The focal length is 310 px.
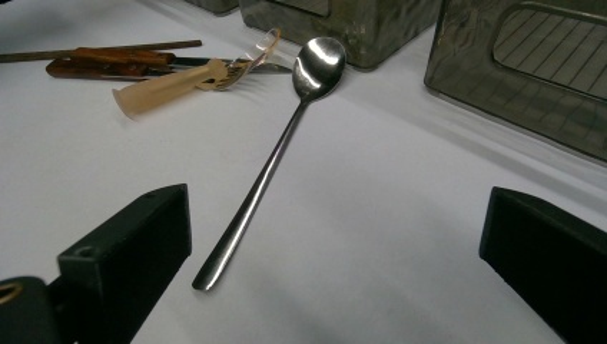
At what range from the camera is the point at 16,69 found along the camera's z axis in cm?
29.2

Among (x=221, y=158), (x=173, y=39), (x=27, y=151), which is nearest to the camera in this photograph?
(x=221, y=158)

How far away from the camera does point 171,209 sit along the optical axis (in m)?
0.08

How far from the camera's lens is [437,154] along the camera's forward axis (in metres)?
0.17

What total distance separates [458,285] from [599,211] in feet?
0.25

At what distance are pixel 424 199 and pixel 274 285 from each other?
0.08 meters

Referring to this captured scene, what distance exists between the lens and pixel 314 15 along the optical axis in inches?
8.81

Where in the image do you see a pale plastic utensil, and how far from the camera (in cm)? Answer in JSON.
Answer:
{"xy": [178, 80], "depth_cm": 22.2}

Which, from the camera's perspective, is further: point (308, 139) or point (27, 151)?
point (27, 151)

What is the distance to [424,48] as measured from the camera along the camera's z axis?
0.24 metres

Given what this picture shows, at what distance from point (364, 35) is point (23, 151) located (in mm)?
247

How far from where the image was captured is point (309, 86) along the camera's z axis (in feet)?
0.69

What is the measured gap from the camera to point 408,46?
0.24 meters

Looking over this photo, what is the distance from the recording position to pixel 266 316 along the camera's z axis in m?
0.13

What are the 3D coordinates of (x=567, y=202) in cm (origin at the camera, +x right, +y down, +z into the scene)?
(12.2, 1.4, 14.2)

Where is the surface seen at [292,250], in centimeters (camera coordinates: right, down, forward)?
(-0.5, 3.6, 14.3)

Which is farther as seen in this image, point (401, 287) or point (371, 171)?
point (371, 171)

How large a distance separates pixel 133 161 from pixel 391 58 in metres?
0.19

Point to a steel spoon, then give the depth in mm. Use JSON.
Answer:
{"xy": [277, 154], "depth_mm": 183}
